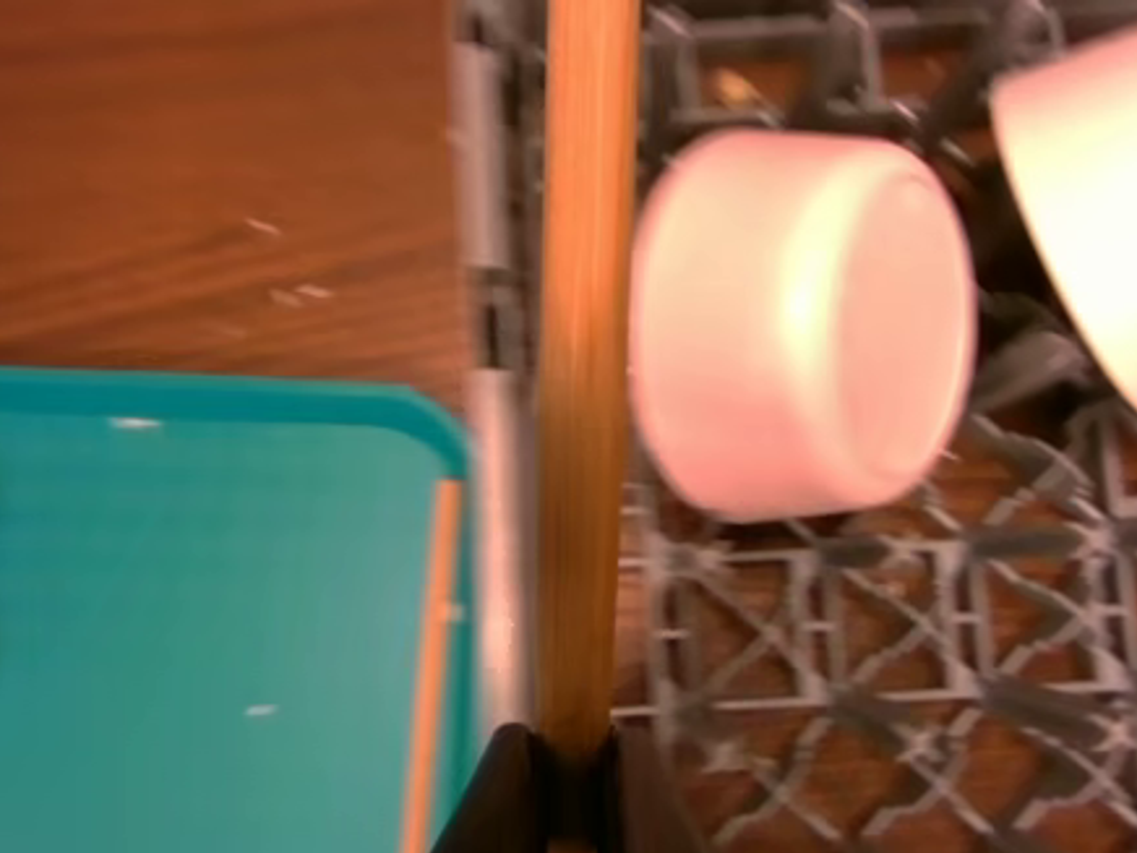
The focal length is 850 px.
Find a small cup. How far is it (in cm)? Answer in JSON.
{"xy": [804, 288], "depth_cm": 19.7}
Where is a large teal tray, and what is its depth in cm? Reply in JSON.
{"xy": [149, 796], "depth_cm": 31.8}
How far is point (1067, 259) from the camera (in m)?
0.21
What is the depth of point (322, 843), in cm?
31.2
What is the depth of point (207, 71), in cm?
35.7
